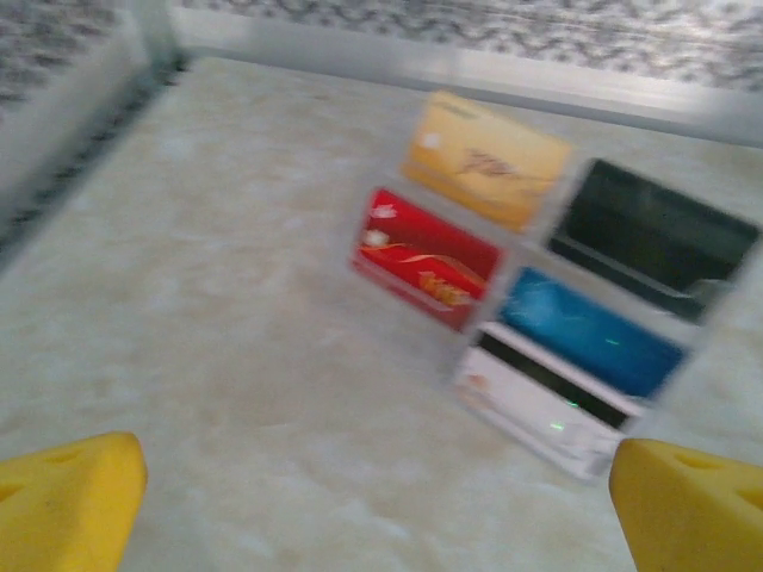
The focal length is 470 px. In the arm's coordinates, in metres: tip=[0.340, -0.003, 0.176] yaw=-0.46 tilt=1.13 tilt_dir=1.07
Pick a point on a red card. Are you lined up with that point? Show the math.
Red card: at (427, 261)
Spot straight below the gripper: below the picture
Gap right in the picture ≈ 0.037 m
Gap up in the picture ≈ 0.149 m
Picture right, in the arm's axes = (cos(yaw), sin(yaw)) = (cos(-0.46), sin(-0.46)) = (0.896, -0.444)
Picture up, in the arm's axes = (-sin(yaw), cos(yaw)) = (0.444, 0.896)
Move = gap right · picture right + gap up · picture up = 0.037 · (0.896, -0.444) + 0.149 · (0.444, 0.896) = (0.099, 0.117) m
Target = tip + move = (0.340, -0.003) + (0.099, 0.117) = (0.439, 0.114) m
Distance to move = √(0.099² + 0.117²) = 0.153 m
Lined up (within 0.02 m)? 0.153 ≥ 0.02, so no
